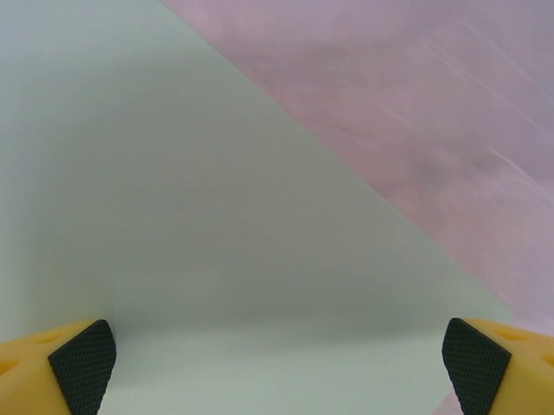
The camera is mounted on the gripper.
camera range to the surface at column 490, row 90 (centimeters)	9.9
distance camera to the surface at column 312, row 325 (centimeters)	10.2
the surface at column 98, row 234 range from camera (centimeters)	9.0
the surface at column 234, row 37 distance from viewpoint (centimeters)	8.8
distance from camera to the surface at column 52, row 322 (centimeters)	9.2
